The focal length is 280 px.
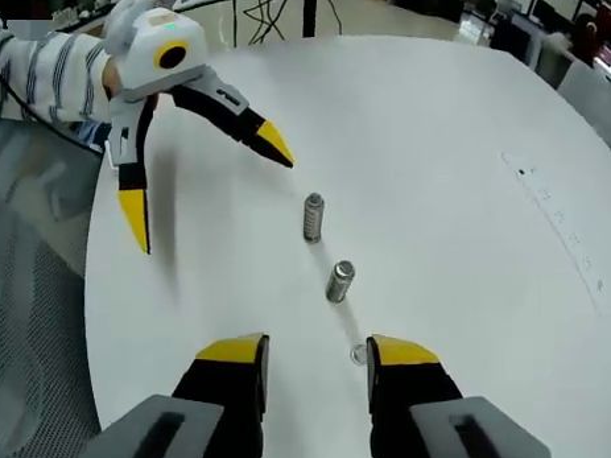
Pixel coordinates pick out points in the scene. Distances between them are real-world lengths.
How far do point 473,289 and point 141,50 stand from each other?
34.6 centimetres

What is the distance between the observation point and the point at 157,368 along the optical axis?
191mm

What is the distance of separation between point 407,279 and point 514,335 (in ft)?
0.437

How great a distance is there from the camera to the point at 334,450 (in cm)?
16.3

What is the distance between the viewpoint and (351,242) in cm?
26.1

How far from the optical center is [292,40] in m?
0.521

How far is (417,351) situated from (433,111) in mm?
411

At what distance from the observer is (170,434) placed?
0.158 feet

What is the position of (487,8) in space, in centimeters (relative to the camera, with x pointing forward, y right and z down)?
(264.8, 287.4, -344.9)

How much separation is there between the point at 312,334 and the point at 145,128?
218 millimetres

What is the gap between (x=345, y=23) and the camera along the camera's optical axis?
2.514 metres

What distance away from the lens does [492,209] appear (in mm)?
286

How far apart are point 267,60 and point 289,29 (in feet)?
7.404

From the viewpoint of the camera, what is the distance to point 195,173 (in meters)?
0.302

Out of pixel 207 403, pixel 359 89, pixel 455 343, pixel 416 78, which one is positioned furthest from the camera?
pixel 416 78

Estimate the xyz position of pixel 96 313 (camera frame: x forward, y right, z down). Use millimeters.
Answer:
(210, -205, 85)

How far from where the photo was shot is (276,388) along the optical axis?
0.626 ft

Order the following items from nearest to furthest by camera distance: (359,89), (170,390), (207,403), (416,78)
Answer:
1. (207,403)
2. (170,390)
3. (359,89)
4. (416,78)

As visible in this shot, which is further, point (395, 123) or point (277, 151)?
point (395, 123)

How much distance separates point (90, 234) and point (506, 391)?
46.5 cm

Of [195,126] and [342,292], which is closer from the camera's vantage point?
[342,292]

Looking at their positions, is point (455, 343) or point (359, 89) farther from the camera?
point (359, 89)

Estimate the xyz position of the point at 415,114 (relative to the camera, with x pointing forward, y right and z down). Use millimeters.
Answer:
(378, 167, -174)
